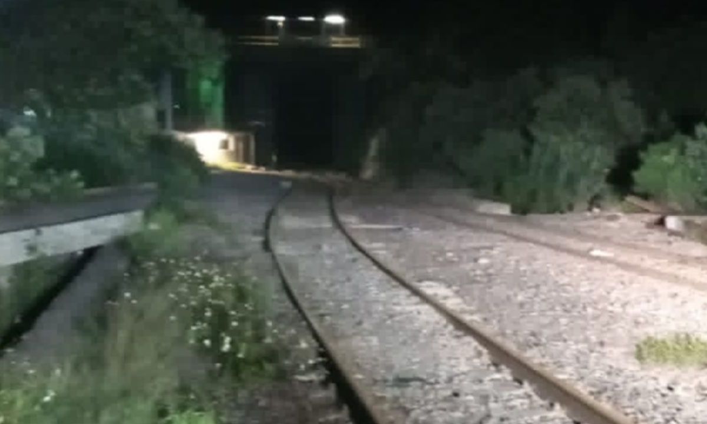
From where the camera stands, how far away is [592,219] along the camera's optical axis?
28109mm

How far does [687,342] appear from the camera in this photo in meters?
12.7

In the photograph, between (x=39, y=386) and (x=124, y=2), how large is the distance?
1447 centimetres

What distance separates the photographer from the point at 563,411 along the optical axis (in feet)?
32.8

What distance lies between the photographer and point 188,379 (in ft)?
34.6

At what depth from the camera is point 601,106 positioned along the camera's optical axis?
119ft

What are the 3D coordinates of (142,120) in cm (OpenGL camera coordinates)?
(-445, 193, -2891)

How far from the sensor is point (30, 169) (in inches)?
693

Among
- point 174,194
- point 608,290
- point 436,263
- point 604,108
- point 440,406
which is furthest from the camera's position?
point 604,108

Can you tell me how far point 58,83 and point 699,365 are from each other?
1289 centimetres

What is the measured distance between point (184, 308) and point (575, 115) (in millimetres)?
24392

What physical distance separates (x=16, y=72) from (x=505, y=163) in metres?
16.6

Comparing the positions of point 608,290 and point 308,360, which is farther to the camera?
point 608,290

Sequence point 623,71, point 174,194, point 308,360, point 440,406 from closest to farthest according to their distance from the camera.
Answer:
point 440,406
point 308,360
point 174,194
point 623,71

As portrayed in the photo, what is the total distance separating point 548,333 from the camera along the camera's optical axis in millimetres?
13750

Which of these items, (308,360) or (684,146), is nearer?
(308,360)

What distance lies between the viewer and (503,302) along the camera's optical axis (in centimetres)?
1593

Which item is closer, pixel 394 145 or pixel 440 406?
pixel 440 406

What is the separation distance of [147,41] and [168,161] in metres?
10.0

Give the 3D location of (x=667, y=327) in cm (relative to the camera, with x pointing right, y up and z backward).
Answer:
(319, -117, -1391)

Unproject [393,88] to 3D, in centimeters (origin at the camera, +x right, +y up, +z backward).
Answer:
(173, 529, -5869)

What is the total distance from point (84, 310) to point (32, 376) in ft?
13.4

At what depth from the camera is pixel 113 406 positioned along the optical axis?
862 centimetres
